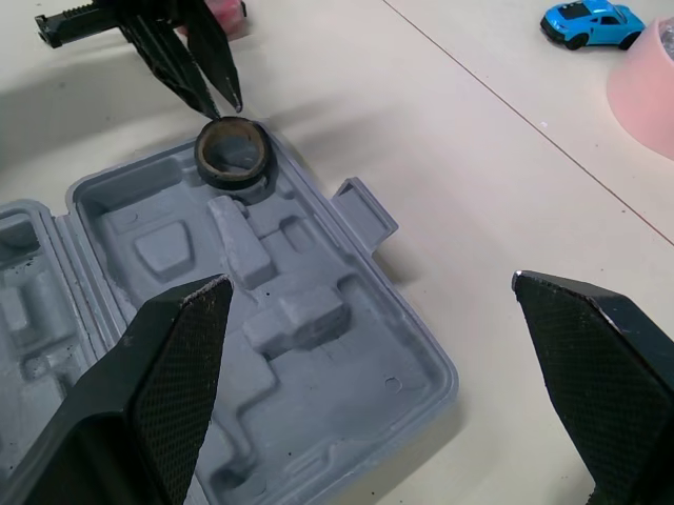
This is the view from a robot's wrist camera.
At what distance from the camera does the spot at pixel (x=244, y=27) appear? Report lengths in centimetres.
33.9 centimetres
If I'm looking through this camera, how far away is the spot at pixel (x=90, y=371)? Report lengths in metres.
0.063 metres
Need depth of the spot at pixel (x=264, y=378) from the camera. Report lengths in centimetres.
19.0 centimetres
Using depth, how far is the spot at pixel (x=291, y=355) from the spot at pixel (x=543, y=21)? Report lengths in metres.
0.375 metres
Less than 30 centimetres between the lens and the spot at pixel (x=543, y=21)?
no
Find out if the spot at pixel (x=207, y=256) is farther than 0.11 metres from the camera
yes
